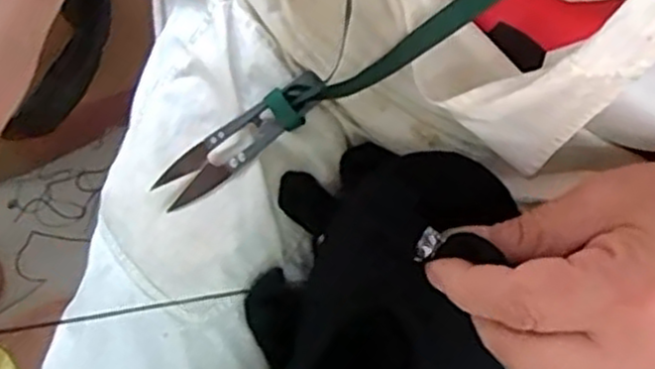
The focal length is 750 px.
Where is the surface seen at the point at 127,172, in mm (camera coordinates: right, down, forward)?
(-105, -7, 387)

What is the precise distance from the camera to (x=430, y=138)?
36.9cm

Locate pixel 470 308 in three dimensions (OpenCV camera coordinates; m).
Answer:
(0.053, 0.046, 0.288)

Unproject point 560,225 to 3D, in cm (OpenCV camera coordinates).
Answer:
(8.7, 1.5, 28.8)

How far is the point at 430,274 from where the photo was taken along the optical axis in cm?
30.2

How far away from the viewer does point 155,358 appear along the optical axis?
33.5 centimetres

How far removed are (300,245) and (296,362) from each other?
0.064 m

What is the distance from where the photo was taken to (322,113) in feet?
1.296

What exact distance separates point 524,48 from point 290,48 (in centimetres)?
14.5

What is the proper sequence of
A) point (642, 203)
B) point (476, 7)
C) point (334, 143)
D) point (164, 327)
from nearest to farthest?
point (476, 7) < point (642, 203) < point (164, 327) < point (334, 143)

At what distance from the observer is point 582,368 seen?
0.265 meters

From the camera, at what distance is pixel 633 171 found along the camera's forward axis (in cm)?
28.8

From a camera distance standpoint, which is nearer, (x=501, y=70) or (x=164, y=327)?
(x=501, y=70)

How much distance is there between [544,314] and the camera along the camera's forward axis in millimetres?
265

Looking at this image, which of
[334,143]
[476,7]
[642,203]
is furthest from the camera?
[334,143]

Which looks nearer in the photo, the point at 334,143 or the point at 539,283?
the point at 539,283

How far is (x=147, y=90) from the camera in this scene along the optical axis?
0.420m

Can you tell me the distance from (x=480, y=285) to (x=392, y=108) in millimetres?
118

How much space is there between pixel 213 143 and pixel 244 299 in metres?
0.080

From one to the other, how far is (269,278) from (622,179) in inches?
6.35

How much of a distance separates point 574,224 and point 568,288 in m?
0.033

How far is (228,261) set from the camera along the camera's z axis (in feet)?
1.152

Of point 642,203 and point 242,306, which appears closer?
point 642,203
